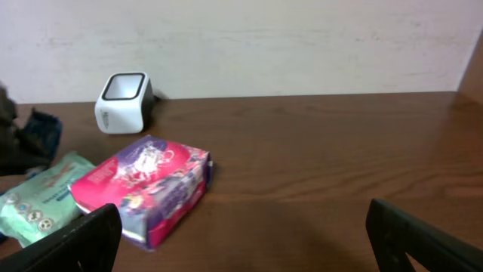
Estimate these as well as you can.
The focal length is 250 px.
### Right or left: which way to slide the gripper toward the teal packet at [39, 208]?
left

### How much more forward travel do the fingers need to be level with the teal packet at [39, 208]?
around 14 cm

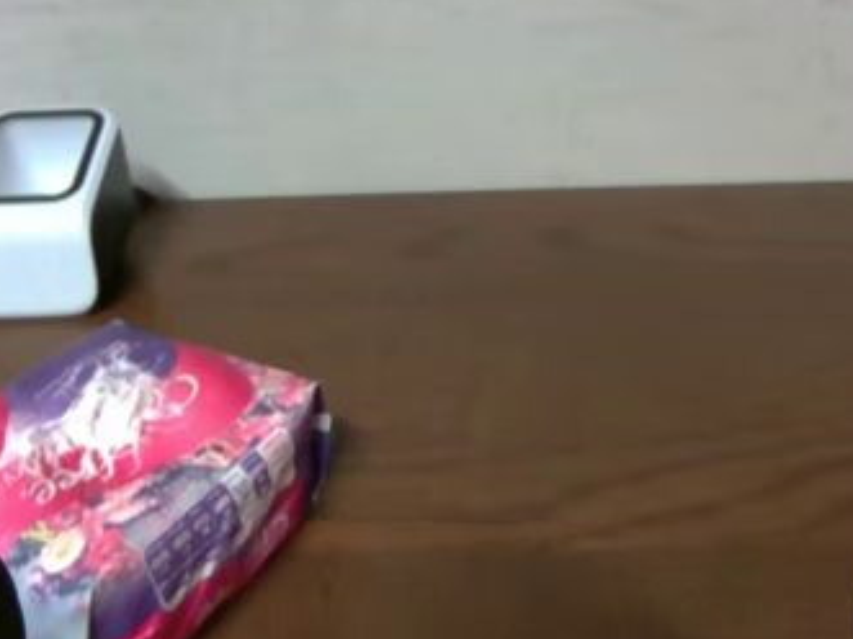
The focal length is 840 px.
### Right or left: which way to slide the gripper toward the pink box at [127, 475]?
left

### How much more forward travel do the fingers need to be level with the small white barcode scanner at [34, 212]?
around 35 cm

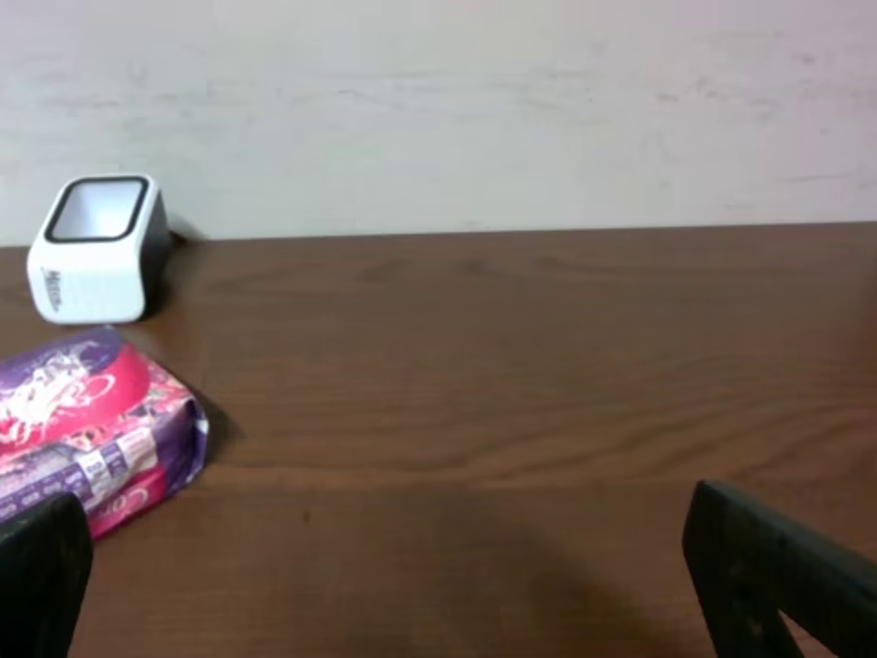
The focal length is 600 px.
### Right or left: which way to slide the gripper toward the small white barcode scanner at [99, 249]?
left

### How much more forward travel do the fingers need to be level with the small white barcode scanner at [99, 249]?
around 35 cm

